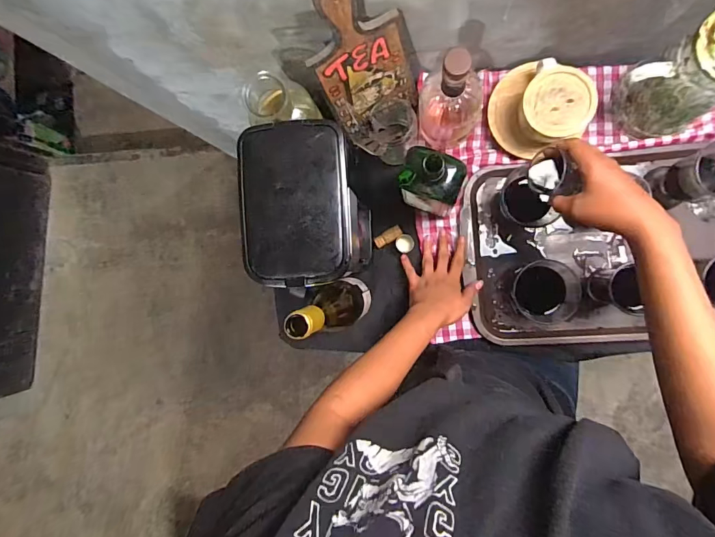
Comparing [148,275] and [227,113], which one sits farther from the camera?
[148,275]

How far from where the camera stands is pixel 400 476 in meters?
0.293

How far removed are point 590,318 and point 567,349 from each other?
6.8 cm

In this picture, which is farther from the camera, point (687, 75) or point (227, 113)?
point (227, 113)

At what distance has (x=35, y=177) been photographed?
1.771m

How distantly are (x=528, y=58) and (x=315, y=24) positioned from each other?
36.3cm

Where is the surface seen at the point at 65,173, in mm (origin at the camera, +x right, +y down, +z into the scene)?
(-1173, -383, 1658)

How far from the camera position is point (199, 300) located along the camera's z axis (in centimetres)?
153.4

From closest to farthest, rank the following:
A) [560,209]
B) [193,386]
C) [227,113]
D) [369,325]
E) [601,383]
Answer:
[560,209], [369,325], [227,113], [601,383], [193,386]

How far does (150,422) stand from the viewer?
5.128 feet

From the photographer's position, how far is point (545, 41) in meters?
0.634

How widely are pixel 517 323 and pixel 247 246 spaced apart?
45.8cm

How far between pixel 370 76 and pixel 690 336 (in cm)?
51.8

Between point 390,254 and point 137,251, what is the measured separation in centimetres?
128.6

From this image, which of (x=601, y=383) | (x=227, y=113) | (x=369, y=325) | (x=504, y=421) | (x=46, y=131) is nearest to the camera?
(x=504, y=421)

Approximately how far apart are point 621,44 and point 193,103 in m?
0.787

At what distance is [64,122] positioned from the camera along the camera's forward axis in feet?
6.894

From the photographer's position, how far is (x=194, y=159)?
1.613m

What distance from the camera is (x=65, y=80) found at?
210.3 cm

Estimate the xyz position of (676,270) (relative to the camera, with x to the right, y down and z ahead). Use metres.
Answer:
(0.314, 0.002, 0.397)

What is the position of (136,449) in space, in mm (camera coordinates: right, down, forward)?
(-832, 681, 1569)

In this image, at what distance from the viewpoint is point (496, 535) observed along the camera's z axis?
0.243 meters
